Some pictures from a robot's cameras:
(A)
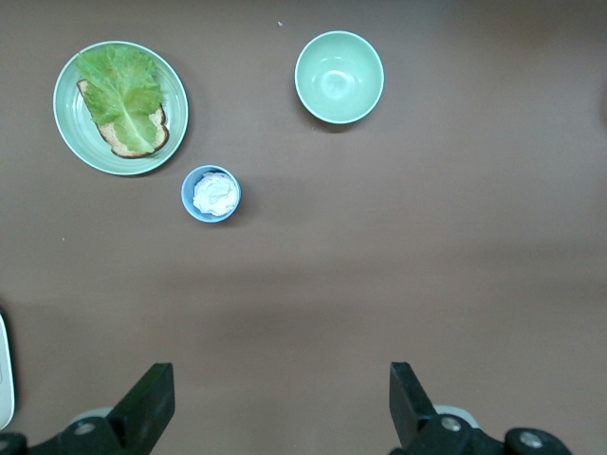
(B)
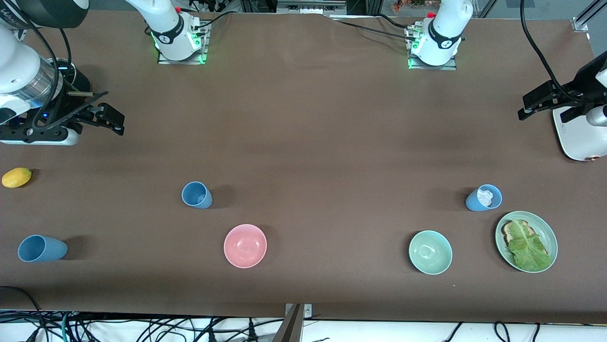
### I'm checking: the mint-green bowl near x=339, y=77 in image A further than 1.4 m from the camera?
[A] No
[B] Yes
[A]

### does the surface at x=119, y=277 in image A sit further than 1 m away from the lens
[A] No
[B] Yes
[A]

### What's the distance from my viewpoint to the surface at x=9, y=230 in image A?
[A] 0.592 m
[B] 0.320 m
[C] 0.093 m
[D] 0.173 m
[A]

